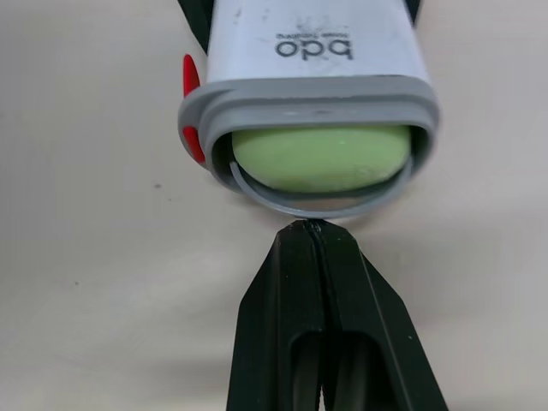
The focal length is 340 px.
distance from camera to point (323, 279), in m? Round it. approximately 0.07m
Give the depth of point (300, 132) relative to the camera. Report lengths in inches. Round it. approximately 3in
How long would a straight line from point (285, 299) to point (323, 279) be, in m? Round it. approximately 0.01m
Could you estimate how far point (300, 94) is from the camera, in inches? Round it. approximately 3in
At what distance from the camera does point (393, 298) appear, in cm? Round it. approximately 7cm
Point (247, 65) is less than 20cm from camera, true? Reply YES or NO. YES
